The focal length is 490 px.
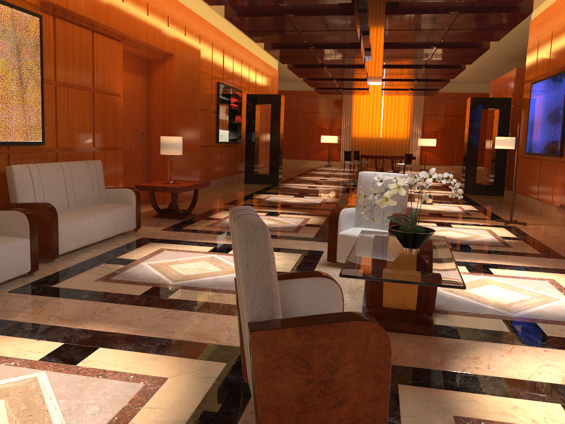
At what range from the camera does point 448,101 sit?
77.1 feet

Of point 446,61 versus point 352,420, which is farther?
point 446,61

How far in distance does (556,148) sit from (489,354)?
6.63 m

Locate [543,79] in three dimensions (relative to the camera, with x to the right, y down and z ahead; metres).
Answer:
(4.95, -2.14, 9.26)

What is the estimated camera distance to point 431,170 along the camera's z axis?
370 cm

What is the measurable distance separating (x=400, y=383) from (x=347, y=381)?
87 cm

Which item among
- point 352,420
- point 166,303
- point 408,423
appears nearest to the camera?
point 352,420

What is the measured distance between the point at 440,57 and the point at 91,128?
8.17 metres

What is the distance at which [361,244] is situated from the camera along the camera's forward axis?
3796 millimetres

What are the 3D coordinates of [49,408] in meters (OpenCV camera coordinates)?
(-1.09, 1.01, 2.29)

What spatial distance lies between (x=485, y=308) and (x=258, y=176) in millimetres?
10214

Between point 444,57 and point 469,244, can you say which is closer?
point 469,244

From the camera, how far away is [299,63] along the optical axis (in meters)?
13.0

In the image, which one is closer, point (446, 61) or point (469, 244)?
point (469, 244)

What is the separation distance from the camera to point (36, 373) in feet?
8.58

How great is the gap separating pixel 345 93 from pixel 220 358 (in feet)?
61.9

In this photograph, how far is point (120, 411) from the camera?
2283mm

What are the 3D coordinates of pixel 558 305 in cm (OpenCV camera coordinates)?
(227, 93, 402)

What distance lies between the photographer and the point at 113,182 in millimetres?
7296

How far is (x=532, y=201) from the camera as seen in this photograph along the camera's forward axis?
9867 mm

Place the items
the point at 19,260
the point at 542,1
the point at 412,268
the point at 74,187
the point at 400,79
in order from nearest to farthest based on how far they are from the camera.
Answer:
the point at 412,268, the point at 19,260, the point at 74,187, the point at 542,1, the point at 400,79

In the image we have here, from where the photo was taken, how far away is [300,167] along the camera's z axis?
2255 centimetres

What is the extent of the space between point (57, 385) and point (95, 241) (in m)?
3.19
